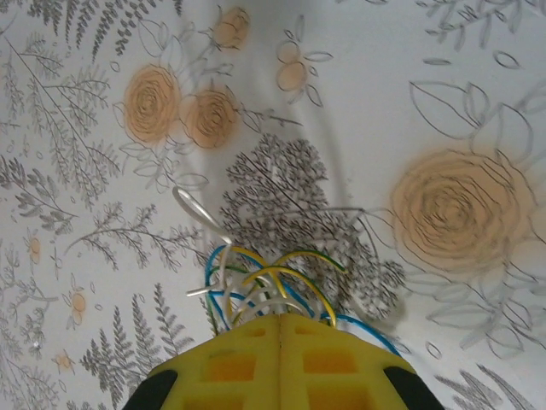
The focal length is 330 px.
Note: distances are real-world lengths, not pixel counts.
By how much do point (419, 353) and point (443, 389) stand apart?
1.3 cm

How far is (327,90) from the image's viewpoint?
0.125m

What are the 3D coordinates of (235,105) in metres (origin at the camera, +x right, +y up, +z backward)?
(-0.017, 0.043, -0.145)

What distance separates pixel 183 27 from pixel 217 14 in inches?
0.78

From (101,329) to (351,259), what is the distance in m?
0.157

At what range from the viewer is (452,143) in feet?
0.347

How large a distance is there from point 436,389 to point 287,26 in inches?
5.64

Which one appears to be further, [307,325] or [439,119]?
[439,119]

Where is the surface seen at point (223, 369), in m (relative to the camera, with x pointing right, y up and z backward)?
(-0.012, -0.036, -0.073)

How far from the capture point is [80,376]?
0.672 ft

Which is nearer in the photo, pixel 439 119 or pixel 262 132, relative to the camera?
pixel 439 119

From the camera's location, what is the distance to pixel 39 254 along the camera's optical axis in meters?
0.223

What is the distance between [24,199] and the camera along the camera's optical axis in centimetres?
23.1

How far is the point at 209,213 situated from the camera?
0.153 meters

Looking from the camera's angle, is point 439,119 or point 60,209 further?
point 60,209

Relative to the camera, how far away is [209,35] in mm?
150

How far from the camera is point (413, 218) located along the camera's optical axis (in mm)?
112

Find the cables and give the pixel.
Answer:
(257, 283)
